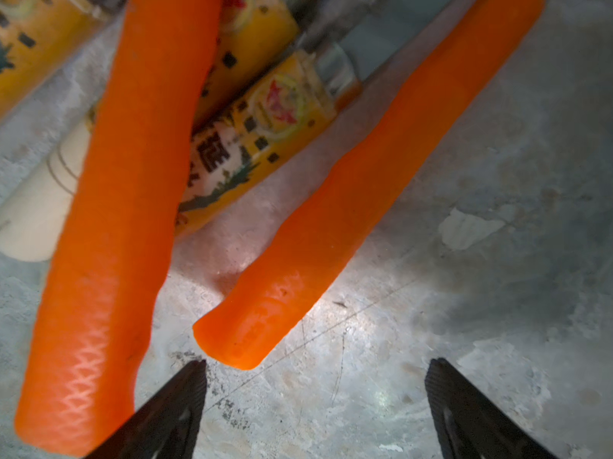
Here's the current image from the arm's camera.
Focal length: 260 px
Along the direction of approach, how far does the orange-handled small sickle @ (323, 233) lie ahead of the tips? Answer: Approx. 10 mm.
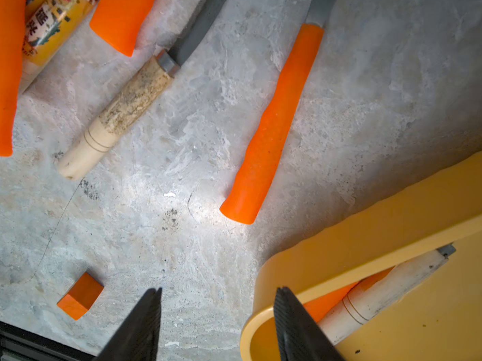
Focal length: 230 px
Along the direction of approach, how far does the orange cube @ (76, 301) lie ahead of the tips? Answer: Approx. 100 mm.
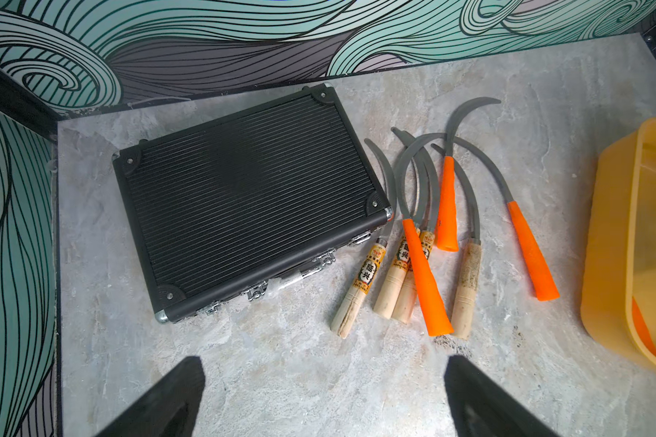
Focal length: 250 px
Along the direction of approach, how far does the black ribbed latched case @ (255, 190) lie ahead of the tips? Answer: Approx. 227 mm.
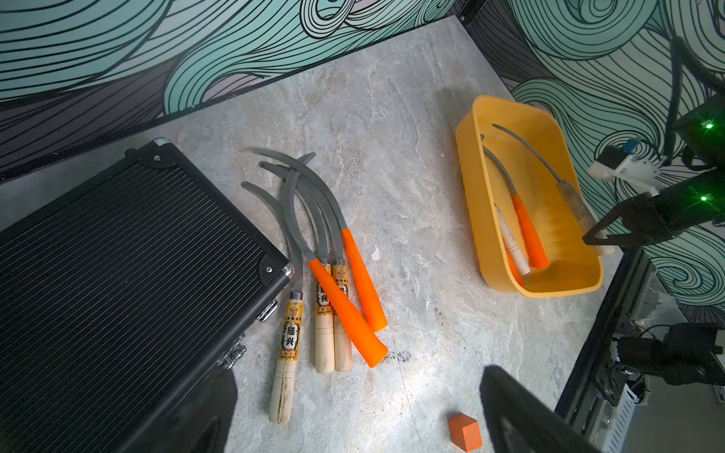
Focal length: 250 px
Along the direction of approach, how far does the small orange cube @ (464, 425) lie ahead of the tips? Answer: Approx. 138 mm.
